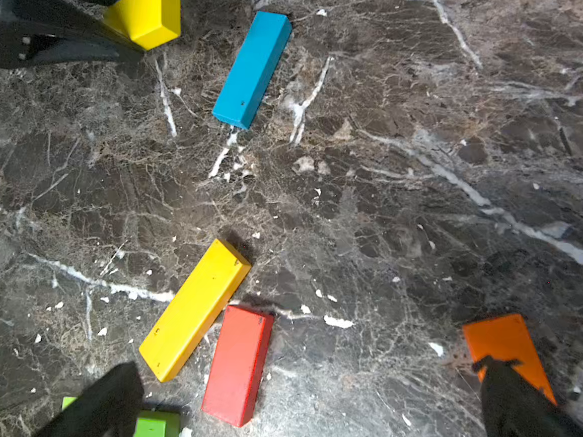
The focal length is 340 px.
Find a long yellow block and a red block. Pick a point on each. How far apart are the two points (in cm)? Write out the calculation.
Long yellow block: at (220, 271), depth ≈ 23.0 cm
Red block: at (233, 376), depth ≈ 21.0 cm
Offset across the image ≈ 5.7 cm
Depth offset = 23.0 − 21.0 = 2.0 cm
Straight-line distance = √(offset across the image² + depth offset²) = √(5.7² + 2.0²) = 6.0 cm
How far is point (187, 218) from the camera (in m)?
0.267
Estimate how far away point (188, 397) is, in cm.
23.1
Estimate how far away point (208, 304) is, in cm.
22.7
